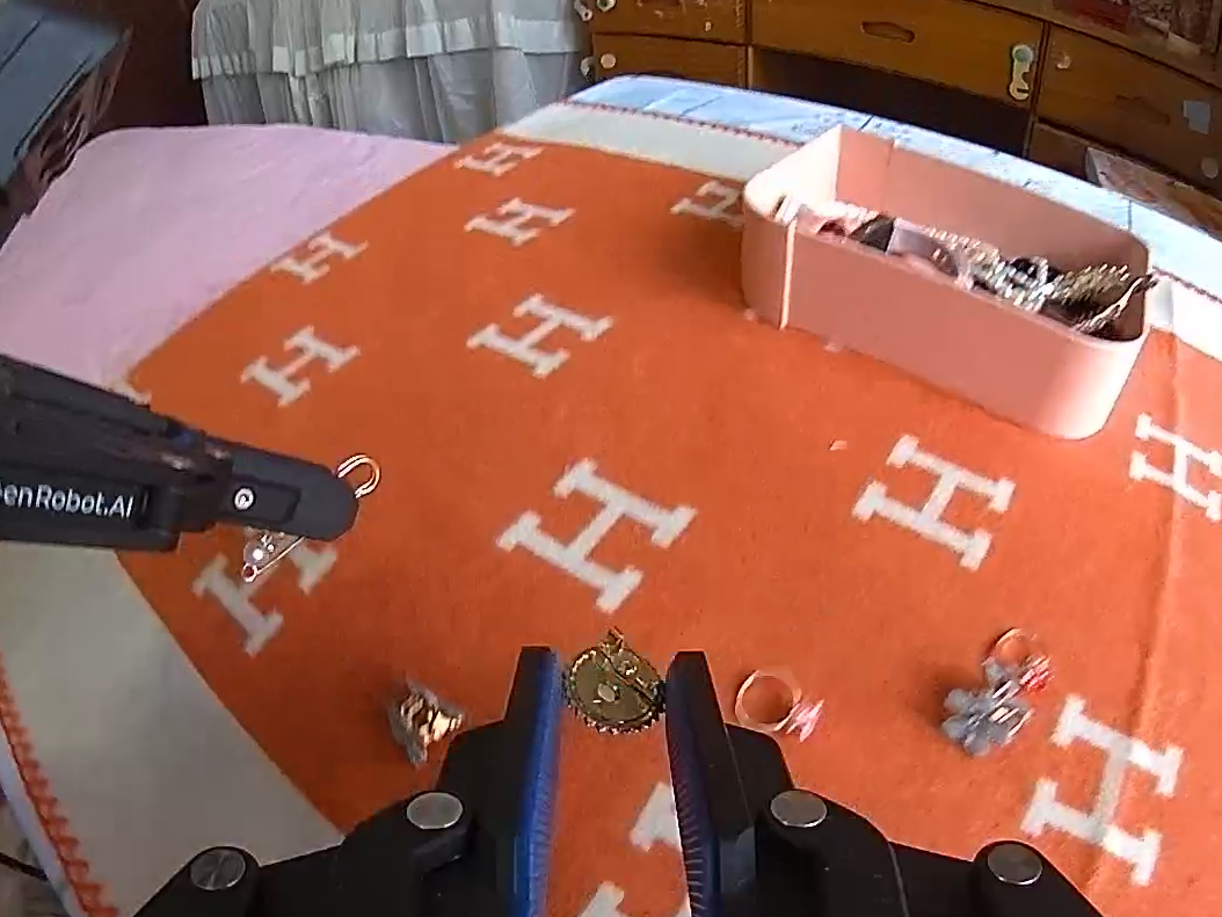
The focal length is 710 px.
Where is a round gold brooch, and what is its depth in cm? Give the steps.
Position in the image: (611, 692)
Edges: (583, 651), (646, 728)
Span in the image = sqrt((646 - 583)**2 + (728 - 651)**2) = 99 px
Real span ~ 1.9 cm
Distance from the camera = focal length * real span / span in the image = 710 * 1.9 / 99 = 13.6 cm
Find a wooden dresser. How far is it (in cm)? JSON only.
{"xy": [903, 30], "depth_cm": 85.3}
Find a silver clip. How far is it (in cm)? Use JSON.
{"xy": [420, 721], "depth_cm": 17.6}
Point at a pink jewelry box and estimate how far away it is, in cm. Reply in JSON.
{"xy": [947, 332], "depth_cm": 23.4}
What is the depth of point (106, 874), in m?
0.149
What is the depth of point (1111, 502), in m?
0.209
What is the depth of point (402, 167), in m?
0.762
